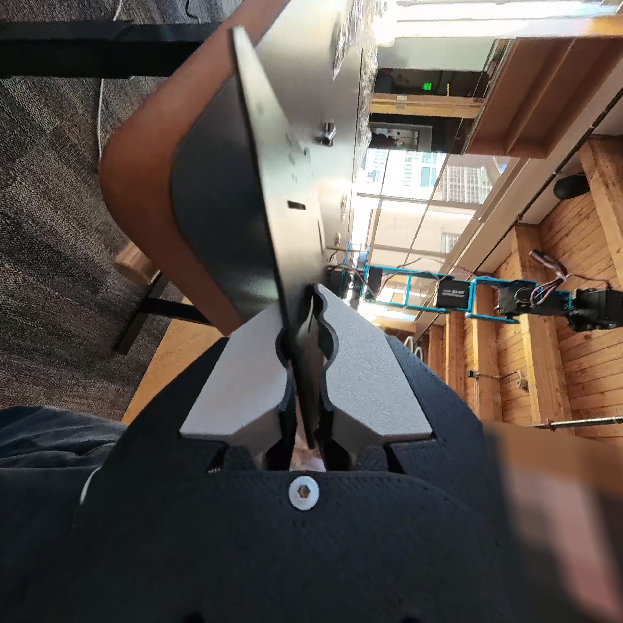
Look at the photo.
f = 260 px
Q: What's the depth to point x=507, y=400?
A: 12.3 ft
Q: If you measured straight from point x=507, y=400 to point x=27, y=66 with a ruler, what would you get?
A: 16.3 ft
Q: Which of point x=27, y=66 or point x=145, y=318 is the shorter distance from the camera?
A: Point x=27, y=66
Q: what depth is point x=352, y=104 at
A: 1.6 ft
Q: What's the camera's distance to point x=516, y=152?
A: 9.3 ft
